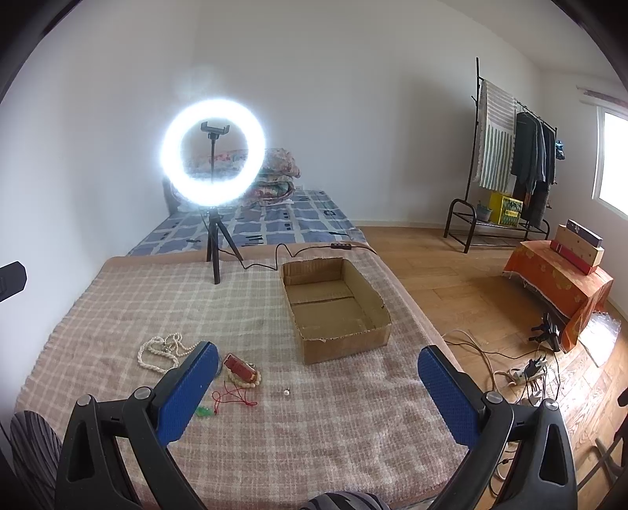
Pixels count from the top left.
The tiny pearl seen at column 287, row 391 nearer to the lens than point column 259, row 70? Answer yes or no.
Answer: yes
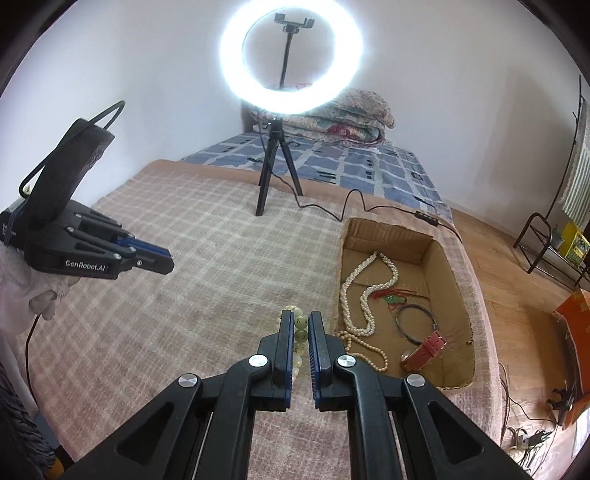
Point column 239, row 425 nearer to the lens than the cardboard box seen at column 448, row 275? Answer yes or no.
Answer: yes
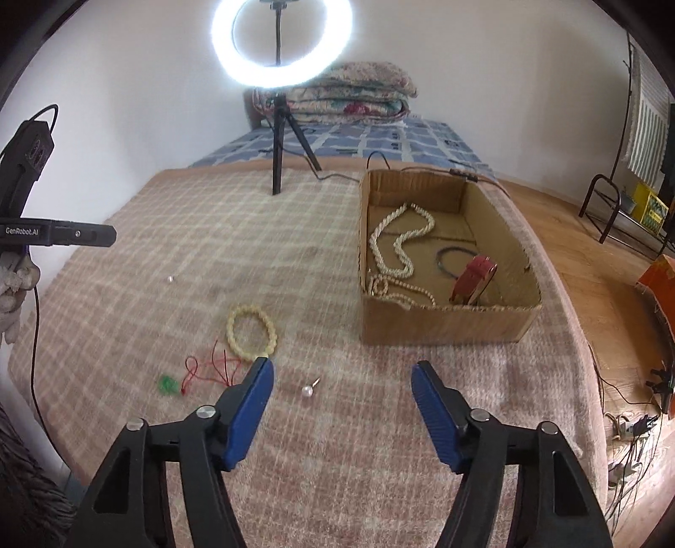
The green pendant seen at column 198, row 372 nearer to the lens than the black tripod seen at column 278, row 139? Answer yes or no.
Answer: yes
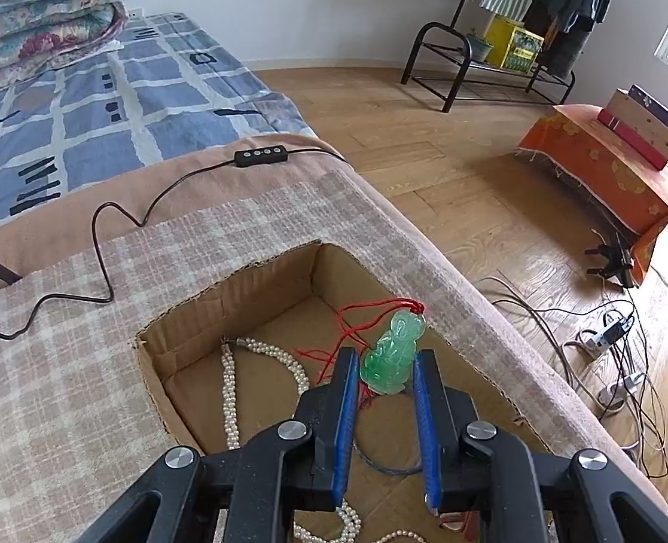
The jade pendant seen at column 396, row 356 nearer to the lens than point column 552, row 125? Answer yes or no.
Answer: yes
